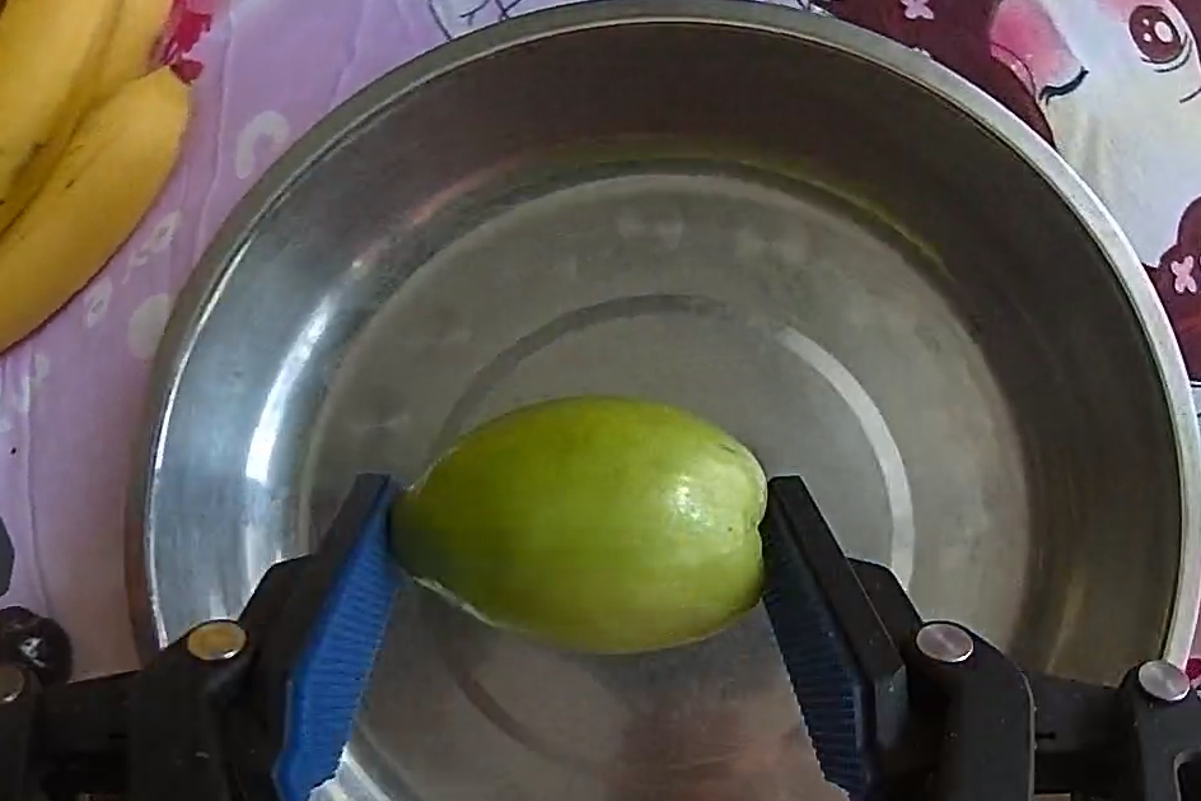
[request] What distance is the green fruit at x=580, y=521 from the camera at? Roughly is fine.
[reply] 0.10 meters
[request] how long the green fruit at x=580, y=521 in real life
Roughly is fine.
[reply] 0.05 meters
